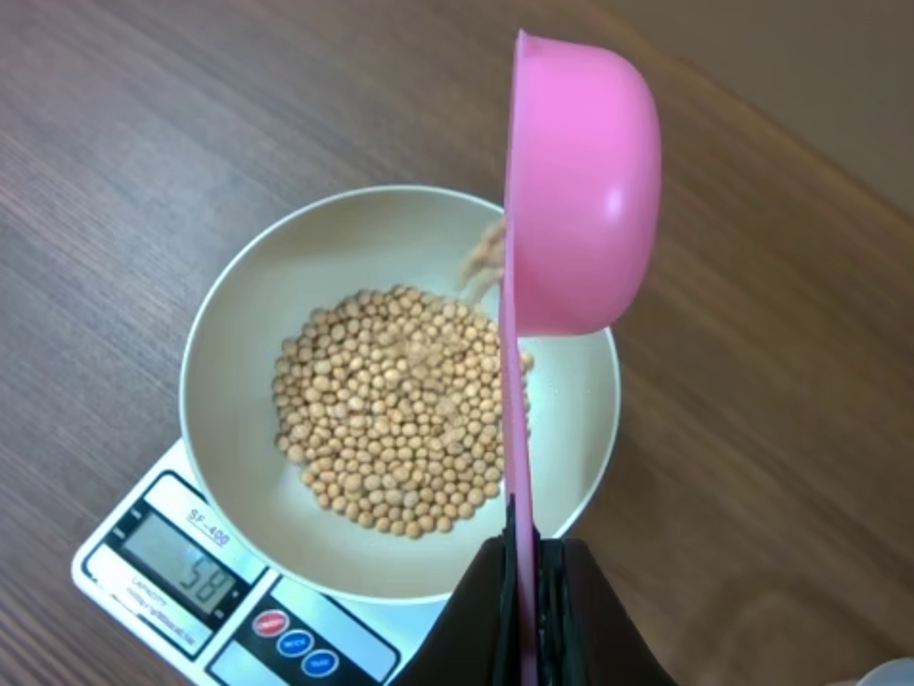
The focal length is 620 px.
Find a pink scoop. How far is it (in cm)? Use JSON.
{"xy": [583, 190], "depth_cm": 10.6}
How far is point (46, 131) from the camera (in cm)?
35.4
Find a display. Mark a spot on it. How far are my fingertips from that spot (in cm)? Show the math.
Where the fingertips would meet: at (534, 568), depth ≈ 9.5 cm
Display: at (179, 560), depth ≈ 27.9 cm
Ahead = object depth - fingertip depth = 27.9 - 9.5 = 18.4 cm
Right of the fingertips ≈ -16.1 cm
Down from the fingertips ≈ 6.5 cm
Total distance = sqrt(ahead^2 + right^2 + down^2) = sqrt(18.4^2 + (-16.1)^2 + 6.5^2) = 25.3 cm
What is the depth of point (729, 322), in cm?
39.1
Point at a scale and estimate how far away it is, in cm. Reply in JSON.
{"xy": [246, 629], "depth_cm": 27.5}
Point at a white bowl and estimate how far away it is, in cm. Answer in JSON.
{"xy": [378, 236], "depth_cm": 28.8}
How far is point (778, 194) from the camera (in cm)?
43.3
